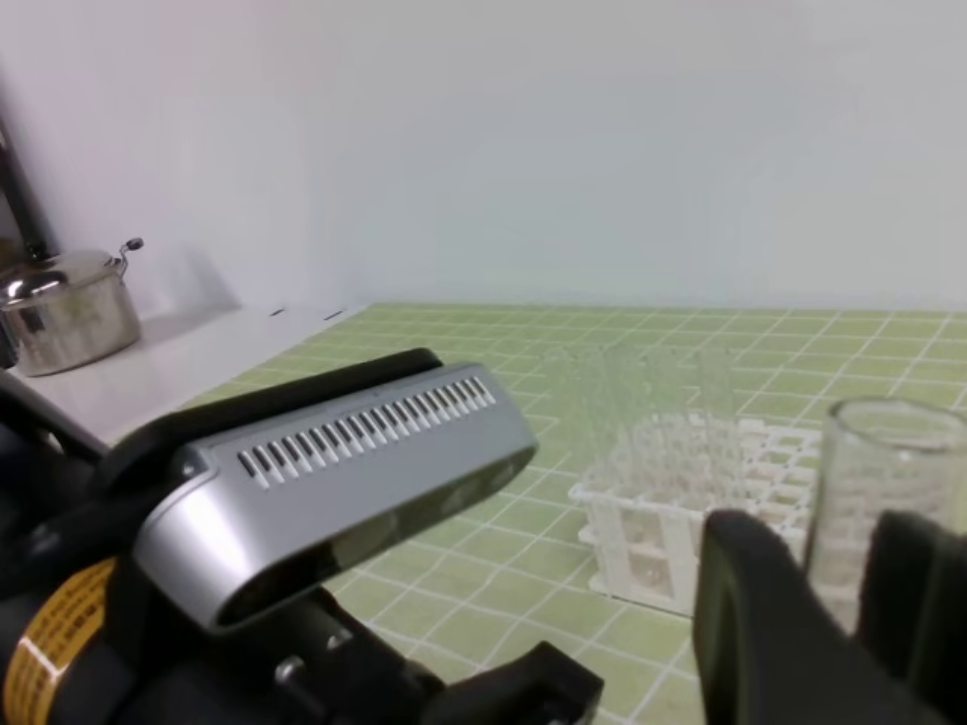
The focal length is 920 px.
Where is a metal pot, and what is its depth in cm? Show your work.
Location: (68, 316)
Opposite edges: (64, 253), (90, 361)
Size in pixels = √((90 − 64)² + (361 − 253)²) = 111 px
Physical size ≈ 18.4 cm
Depth = focal length × physical size / size in pixels = 920 × 18.4 / 111 = 152.5 cm
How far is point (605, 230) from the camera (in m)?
0.981
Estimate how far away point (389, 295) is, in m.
1.254
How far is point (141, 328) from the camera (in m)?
1.540
